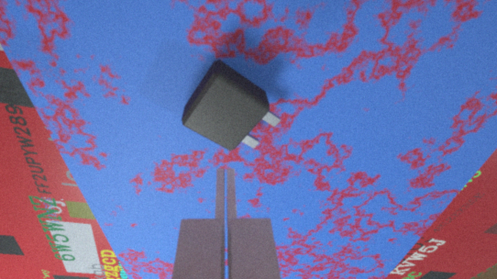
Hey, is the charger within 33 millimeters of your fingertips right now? nope
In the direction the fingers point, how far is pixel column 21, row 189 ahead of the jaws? 71 millimeters
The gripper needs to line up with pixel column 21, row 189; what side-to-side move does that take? left: 179 millimeters
